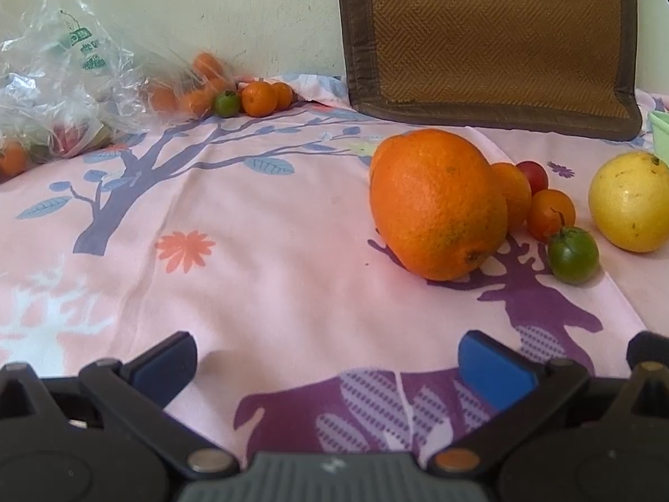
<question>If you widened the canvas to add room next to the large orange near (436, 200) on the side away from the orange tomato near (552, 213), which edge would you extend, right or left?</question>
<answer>left</answer>
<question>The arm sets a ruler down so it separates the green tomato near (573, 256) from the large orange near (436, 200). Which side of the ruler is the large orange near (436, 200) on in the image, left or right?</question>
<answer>left</answer>
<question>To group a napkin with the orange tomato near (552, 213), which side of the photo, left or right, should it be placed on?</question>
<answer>right</answer>
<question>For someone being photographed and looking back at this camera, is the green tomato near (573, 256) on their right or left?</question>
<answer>left</answer>
